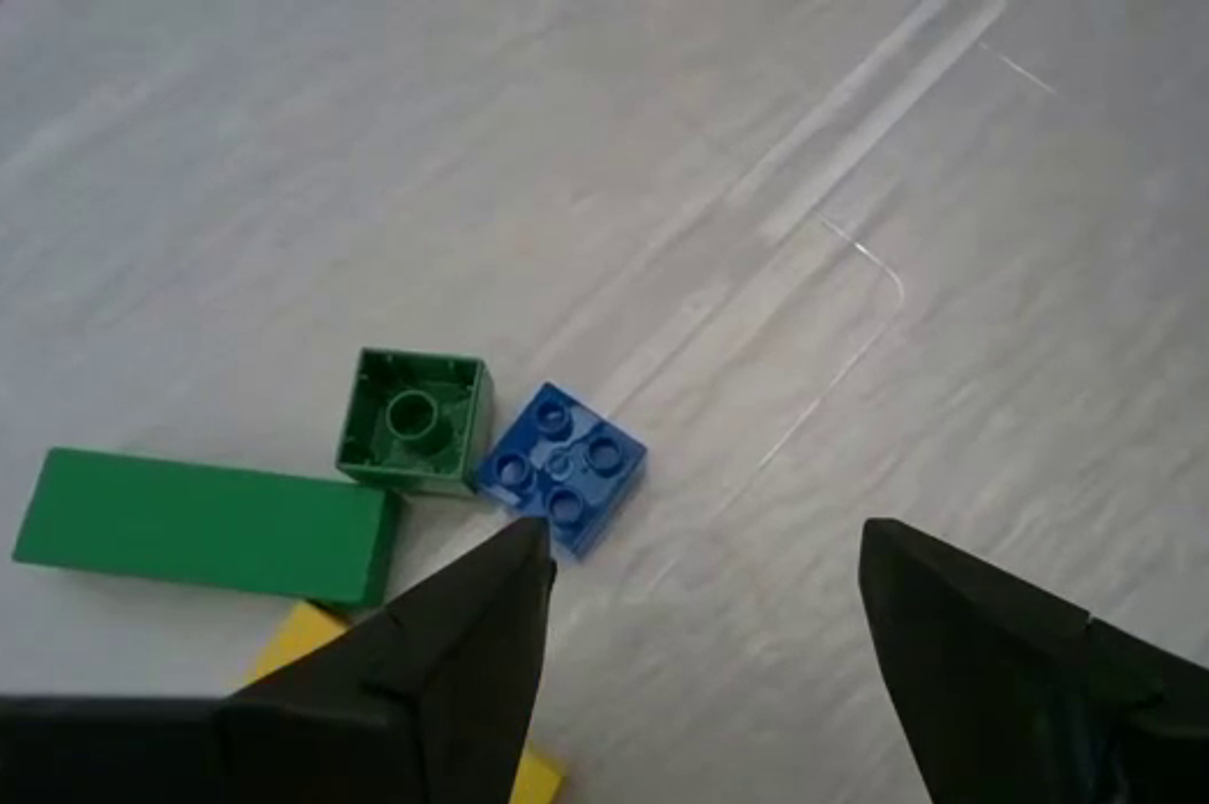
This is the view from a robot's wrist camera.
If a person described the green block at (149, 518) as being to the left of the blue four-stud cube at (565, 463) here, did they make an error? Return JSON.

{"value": "no"}

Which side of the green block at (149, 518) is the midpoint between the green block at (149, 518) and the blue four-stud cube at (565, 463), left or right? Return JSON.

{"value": "right"}

